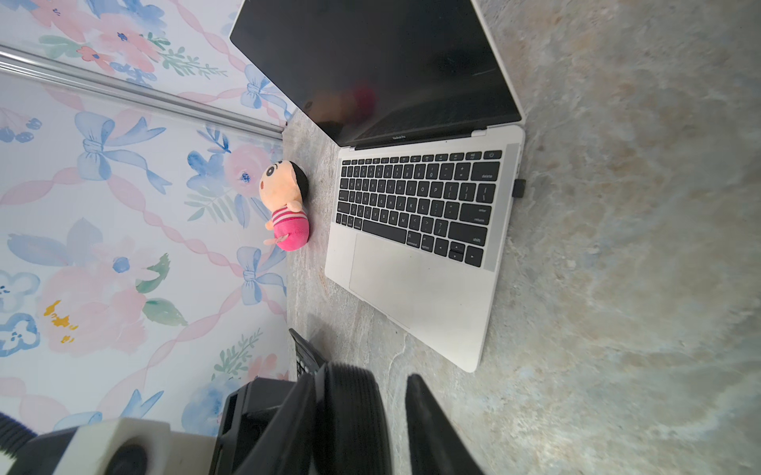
Suppose a hand presses on the camera-view left side of the laptop at (412, 296) and shoves it sideways; will the laptop at (412, 296) go toward the gripper or away from the gripper?
away from the gripper
If the robot must leave behind whichever item appears nearer the top of the photo, which of the laptop at (412, 296) or the receiver at (519, 187) does it take?
the laptop
